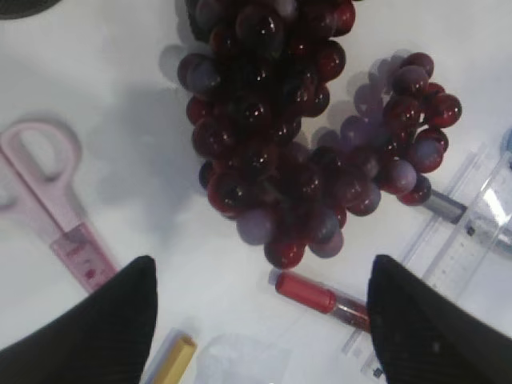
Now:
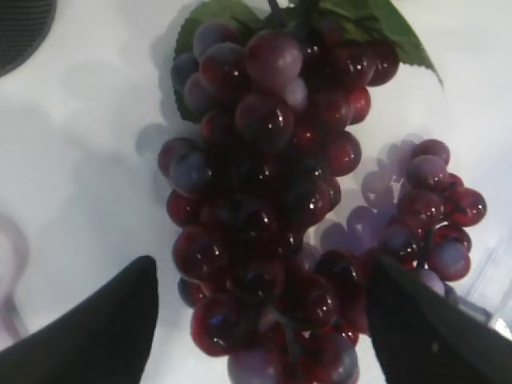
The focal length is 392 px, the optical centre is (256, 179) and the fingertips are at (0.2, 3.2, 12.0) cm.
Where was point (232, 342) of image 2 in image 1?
[238, 203]
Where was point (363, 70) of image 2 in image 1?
out of view
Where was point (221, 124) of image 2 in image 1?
[225, 35]
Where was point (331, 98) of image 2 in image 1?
[317, 10]
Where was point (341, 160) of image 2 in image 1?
[327, 65]
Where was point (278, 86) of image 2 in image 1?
out of view
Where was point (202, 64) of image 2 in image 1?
out of view
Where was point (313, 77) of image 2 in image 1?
out of view
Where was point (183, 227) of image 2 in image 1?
[199, 120]
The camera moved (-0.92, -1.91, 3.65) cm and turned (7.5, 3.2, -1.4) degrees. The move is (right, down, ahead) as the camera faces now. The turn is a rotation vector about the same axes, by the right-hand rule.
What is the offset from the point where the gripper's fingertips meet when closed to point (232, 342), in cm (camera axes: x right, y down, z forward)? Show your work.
Same point in image 1: (238, 203)
Lens distortion: small
Corrected for the turn = (238, 203) rotated by (-7.5, -3.2, 1.4) degrees = (214, 255)
Shift in y = 255 - 342 = -87 px
Pixels from centre = 255 - 179 = 76 px
Depth = (focal length · move down - pixels from centre · move ahead) / shift = (392 · (-1.91) - 76 · 3.65) / (-87) = (-748.72 - 277.4) / (-87) = -1026.12 / (-87) = 11.8 cm
Right of the camera = (x - centre x) · depth / focal length = (232 - 256) · 11.8 / 392 = -0.7 cm
Down from the camera = (y - centre y) · depth / focal length = (342 - 179) · 11.8 / 392 = 4.9 cm
From the fingertips = (right, down, depth) - fingertips = (-0.7, 4.9, 11.8) - (0.2, 3.2, 12.0) = (-0.9, 1.7, -0.2) cm
Between the fingers? maybe
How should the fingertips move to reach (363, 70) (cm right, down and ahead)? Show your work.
Same point in image 1: out of view, so can't triangulate
Depth by eye ≈ 14.3 cm
Right of the camera = (x - centre x) · depth / focal length = (363 - 256) · 14.3 / 392 = 3.9 cm
Down from the camera = (y - centre y) · depth / focal length = (70 - 179) · 14.3 / 392 = -4.0 cm
From the fingertips = (right, down, depth) - fingertips = (3.9, -4.0, 14.3) - (0.2, 3.2, 12.0) = (3.7, -7.2, 2.3) cm
Between the fingers? no
